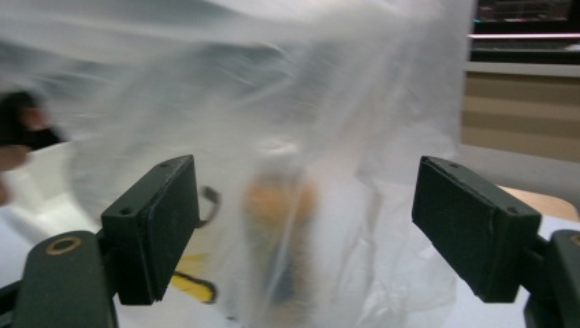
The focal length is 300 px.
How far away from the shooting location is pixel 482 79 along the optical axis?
4.237 feet

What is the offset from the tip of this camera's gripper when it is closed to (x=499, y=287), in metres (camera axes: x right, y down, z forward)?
(0.042, 0.024, -0.041)

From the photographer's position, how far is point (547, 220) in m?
0.38

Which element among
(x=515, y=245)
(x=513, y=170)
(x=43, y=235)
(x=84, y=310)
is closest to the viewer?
(x=84, y=310)

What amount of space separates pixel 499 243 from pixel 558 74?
144.2 centimetres

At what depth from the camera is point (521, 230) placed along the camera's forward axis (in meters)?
0.07

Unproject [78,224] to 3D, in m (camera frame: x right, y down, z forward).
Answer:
(-0.294, 0.086, 0.412)

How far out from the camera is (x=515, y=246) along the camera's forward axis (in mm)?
68

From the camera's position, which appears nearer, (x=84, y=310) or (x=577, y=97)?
(x=84, y=310)

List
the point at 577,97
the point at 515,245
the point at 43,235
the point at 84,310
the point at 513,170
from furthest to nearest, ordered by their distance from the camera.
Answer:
the point at 513,170, the point at 577,97, the point at 43,235, the point at 515,245, the point at 84,310

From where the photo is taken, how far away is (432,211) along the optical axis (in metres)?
0.10

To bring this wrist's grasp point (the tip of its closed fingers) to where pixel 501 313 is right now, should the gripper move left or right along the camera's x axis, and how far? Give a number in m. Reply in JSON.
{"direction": "right", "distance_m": 0.184}

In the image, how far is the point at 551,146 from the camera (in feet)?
4.06

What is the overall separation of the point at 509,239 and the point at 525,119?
1.53 meters

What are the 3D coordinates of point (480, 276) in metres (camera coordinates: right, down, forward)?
(0.048, 0.028, 0.074)

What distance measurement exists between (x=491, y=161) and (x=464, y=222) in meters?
1.61

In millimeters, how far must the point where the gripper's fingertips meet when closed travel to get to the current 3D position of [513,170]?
1617

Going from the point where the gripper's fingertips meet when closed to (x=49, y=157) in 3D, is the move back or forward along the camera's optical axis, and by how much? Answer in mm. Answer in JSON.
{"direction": "forward", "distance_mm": 340}

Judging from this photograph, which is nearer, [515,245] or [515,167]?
[515,245]

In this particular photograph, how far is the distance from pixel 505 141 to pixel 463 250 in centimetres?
155.8

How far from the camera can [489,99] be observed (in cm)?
130.2

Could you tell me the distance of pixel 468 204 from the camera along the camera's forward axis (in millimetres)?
78

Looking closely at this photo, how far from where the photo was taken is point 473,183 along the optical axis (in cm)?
8.1

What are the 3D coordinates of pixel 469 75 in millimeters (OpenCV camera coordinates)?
(804, -391, 1316)

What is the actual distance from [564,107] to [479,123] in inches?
11.38

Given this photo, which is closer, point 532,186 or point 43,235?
point 43,235

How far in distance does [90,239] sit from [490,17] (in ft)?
5.64
